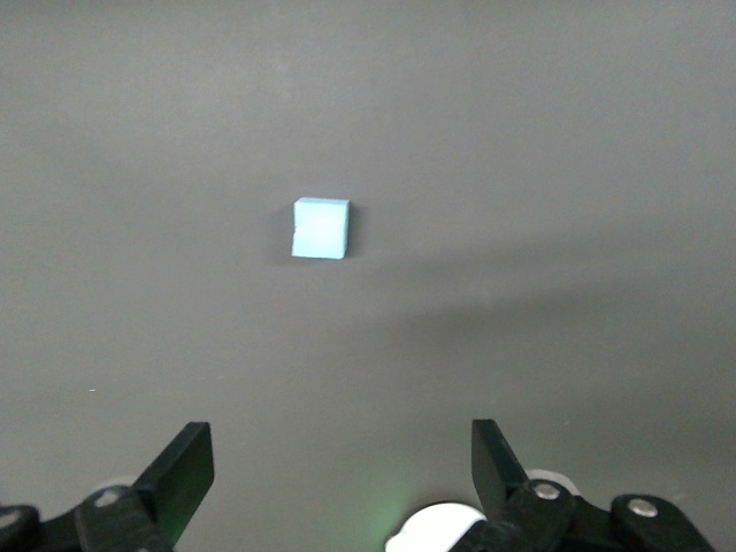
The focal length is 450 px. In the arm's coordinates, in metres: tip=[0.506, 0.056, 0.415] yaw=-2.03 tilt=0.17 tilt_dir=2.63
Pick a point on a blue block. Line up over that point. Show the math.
Blue block: pixel (320, 228)
Going straight down, the gripper lands at: (366, 244)
Gap right in the image ≈ -0.052 m
Gap up in the image ≈ 0.030 m
Image right, in the arm's axes = (cos(yaw), sin(yaw)) = (cos(-2.03), sin(-2.03)) = (-0.443, -0.896)
Image up, in the arm's axes = (-sin(yaw), cos(yaw)) = (0.896, -0.443)
Move = gap right · image right + gap up · image up = -0.052 · (-0.443, -0.896) + 0.030 · (0.896, -0.443) = (0.050, 0.033) m
Target = tip + move = (0.506, 0.056) + (0.050, 0.033) = (0.556, 0.089) m
Distance to move = √(0.050² + 0.033²) = 0.060 m
Already lined up (within 0.02 m)? 0.060 ≥ 0.02, so no
